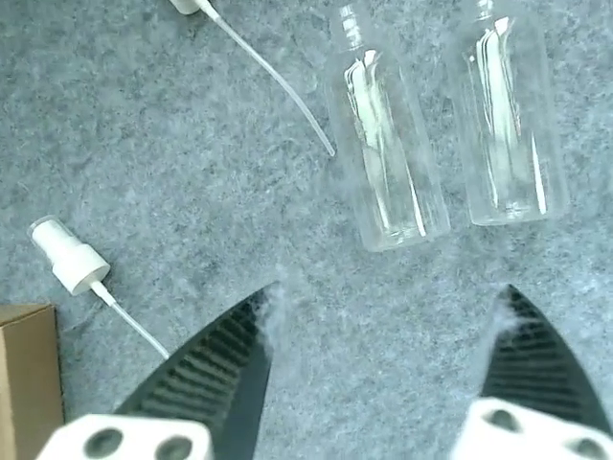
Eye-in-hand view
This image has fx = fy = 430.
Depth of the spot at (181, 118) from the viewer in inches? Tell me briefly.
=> Approximately 9.1 inches.
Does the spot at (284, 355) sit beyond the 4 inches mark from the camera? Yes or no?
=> yes
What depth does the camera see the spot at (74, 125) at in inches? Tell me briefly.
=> Approximately 9.3 inches.
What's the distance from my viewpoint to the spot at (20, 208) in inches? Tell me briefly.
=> Depth: 9.5 inches.
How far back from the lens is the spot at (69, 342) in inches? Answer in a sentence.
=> The spot at (69, 342) sits about 9.6 inches away.
